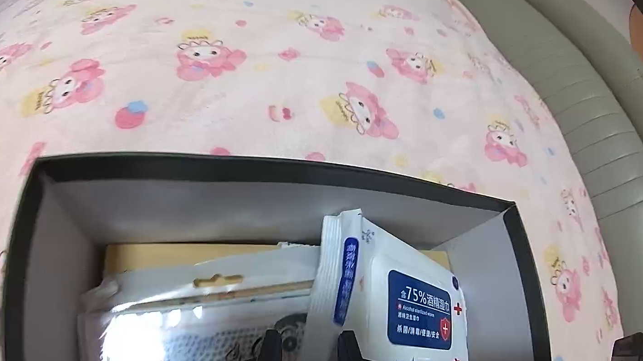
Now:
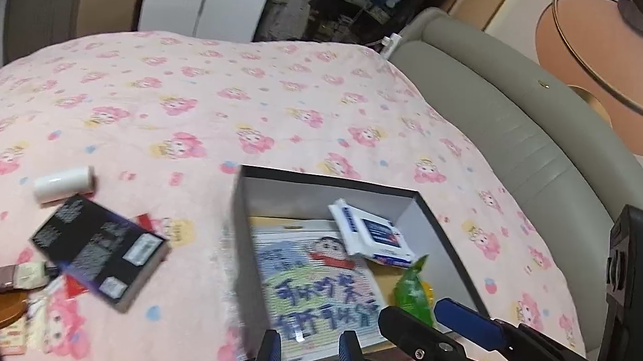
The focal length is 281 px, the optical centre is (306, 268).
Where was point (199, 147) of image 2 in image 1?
[97, 81]
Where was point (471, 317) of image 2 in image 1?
moved
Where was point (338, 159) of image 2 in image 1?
[362, 95]
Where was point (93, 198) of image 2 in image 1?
out of view
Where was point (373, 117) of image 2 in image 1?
[425, 41]
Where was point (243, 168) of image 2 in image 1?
[42, 164]
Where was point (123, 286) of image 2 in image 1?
out of view
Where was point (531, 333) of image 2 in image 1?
moved
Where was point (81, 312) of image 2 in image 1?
out of view
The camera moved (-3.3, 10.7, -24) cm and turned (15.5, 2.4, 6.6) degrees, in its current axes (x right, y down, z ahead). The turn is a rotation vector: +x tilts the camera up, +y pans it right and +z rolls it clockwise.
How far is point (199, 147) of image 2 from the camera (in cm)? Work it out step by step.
In image 1: (97, 81)
Lens distortion: too large to triangulate
Estimated depth: about 42.9 cm
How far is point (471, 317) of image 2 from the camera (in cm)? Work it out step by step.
In image 1: it moved, so can't triangulate
Estimated depth: about 16.0 cm
